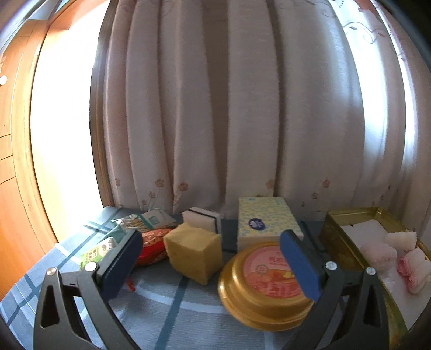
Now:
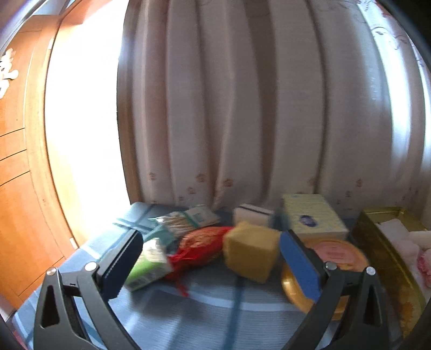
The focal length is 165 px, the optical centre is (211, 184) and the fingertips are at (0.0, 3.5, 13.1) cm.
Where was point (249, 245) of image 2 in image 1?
[183, 246]
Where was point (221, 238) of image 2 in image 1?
[163, 239]
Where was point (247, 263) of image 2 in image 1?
[184, 263]
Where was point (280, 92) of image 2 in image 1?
[231, 95]
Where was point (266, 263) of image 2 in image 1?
[201, 265]
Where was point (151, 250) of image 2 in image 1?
[104, 247]
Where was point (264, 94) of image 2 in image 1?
[216, 99]
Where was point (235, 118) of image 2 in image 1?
[184, 124]
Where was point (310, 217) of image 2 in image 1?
[260, 221]
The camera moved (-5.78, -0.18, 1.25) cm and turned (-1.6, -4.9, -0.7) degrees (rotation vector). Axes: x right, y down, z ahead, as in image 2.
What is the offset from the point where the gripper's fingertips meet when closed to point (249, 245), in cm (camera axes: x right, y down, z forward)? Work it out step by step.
Match in image 1: (183, 246)
Lens distortion: too large to triangulate
Depth by eye: about 16.2 cm
Right of the camera: about 4.1 cm
Down from the camera: about 6.4 cm
Offset = (right, down, depth) - fingertips = (4.1, 6.4, 16.2) - (0.0, 3.5, 13.1) = (4.1, 2.9, 3.1) cm
Would closing now pinch that exact spot? no
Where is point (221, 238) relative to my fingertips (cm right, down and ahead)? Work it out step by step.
Match in image 1: (163, 239)
Lens distortion: too large to triangulate
Depth by eye: about 20.7 cm
Right of the camera: about 1.4 cm
Down from the camera: about 7.1 cm
Offset = (right, down, depth) - fingertips = (1.4, 7.1, 20.7) - (0.0, 3.5, 13.1) = (1.4, 3.6, 7.6) cm
Would closing now pinch that exact spot? no
